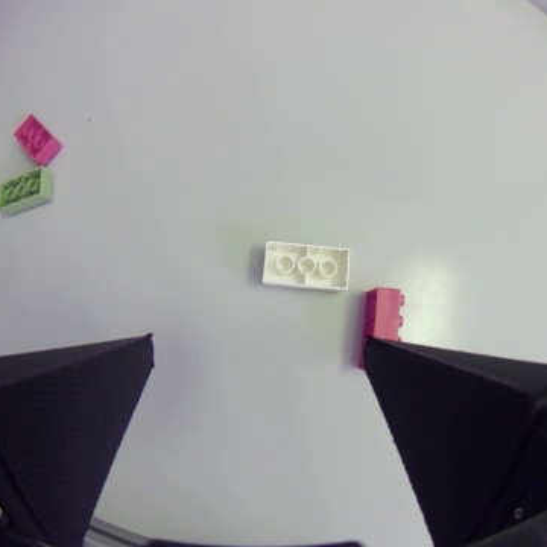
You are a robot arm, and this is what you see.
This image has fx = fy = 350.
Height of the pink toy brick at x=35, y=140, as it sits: 2.2 cm
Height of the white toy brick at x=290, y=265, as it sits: 2.3 cm
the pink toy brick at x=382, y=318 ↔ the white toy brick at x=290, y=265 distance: 7.9 cm
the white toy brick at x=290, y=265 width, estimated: 3.2 cm
